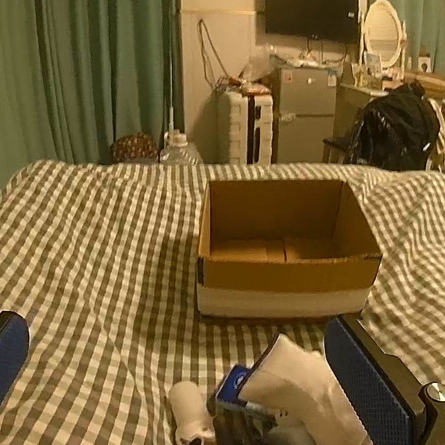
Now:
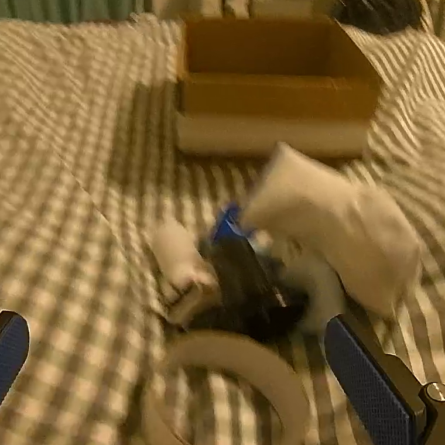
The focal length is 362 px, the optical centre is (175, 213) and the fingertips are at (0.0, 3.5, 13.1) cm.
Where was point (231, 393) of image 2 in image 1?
out of view
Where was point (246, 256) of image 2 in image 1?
[239, 425]
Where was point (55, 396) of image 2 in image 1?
out of view
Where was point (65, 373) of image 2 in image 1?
out of view
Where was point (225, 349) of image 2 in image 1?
out of view
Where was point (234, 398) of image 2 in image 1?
out of view
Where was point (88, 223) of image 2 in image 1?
[117, 381]
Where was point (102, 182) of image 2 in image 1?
[131, 337]
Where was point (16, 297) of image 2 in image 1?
[58, 441]
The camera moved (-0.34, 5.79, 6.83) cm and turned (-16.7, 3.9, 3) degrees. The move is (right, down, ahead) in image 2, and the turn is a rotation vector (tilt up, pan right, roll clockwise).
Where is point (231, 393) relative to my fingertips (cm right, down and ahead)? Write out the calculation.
Same point in image 1: out of view, so can't triangulate
Depth ≈ 18.3 cm
Right of the camera ≈ 3.1 cm
Down from the camera ≈ 10.1 cm
From the fingertips = (right, down, depth) - fingertips = (3.1, 10.1, 18.3) - (0.0, 3.5, 13.1) = (3.1, 6.6, 5.2) cm
Between the fingers? no
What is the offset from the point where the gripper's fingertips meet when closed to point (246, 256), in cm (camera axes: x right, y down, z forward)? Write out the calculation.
Same point in image 1: (239, 425)
Lens distortion: too large to triangulate
Depth ≈ 20.4 cm
Right of the camera = (x - centre x) * depth / focal length = (246 - 175) * 20.4 / 362 = 4.0 cm
Down from the camera = (y - centre y) * depth / focal length = (256 - 213) * 20.4 / 362 = 2.4 cm
From the fingertips = (right, down, depth) - fingertips = (4.0, 2.4, 20.4) - (0.0, 3.5, 13.1) = (4.0, -1.1, 7.3) cm
Between the fingers? no
